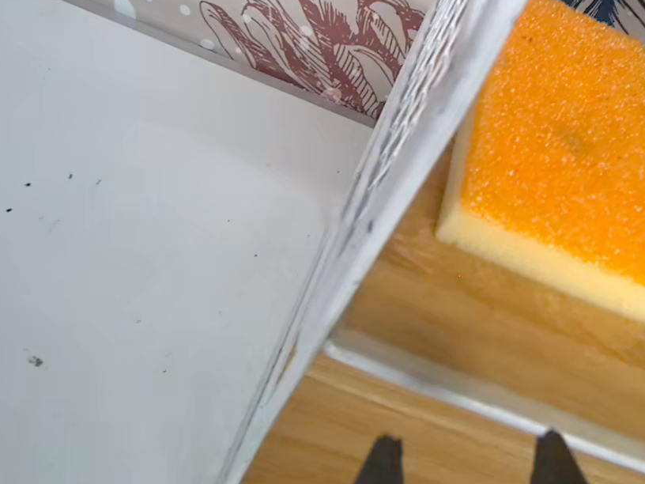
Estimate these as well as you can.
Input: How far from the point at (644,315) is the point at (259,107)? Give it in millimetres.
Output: Around 402 mm
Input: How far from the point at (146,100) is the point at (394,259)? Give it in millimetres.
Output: Around 379 mm
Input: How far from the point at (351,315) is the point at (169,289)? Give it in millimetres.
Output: Around 283 mm
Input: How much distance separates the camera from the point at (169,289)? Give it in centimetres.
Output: Around 39.0 cm
